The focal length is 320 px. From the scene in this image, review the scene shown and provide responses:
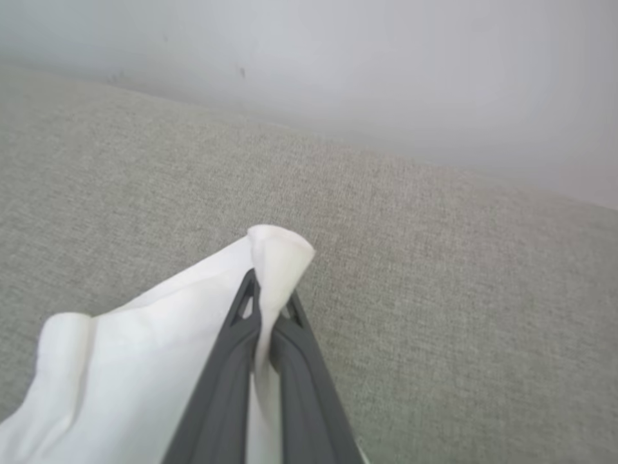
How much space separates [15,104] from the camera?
0.183m

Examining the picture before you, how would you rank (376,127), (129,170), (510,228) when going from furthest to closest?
(376,127) → (510,228) → (129,170)

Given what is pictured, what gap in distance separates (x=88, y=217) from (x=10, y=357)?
0.070m

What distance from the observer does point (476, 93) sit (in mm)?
310

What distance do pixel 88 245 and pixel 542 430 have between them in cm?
21.7

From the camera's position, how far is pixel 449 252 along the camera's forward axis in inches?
7.02

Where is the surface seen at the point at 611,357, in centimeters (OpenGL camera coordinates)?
(14.6, -6.1, -16.3)

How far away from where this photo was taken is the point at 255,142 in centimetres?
20.2

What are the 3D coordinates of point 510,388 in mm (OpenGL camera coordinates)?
(87, -67, -144)

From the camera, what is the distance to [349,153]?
212mm

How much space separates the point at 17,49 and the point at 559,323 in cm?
67.5

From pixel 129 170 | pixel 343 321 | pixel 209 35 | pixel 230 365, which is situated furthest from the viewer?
pixel 209 35

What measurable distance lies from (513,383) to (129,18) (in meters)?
0.453

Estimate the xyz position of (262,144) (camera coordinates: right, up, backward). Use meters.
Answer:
(-0.031, 0.057, -0.202)

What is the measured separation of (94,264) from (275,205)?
0.309ft

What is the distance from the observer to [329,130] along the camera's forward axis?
39.2cm

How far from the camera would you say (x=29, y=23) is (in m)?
0.349

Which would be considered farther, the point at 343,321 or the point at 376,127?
the point at 376,127

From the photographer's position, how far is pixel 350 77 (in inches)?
12.78

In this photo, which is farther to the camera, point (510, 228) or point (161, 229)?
point (510, 228)

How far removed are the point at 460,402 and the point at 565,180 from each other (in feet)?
1.121

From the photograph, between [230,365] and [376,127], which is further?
[376,127]

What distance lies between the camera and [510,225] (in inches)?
8.00
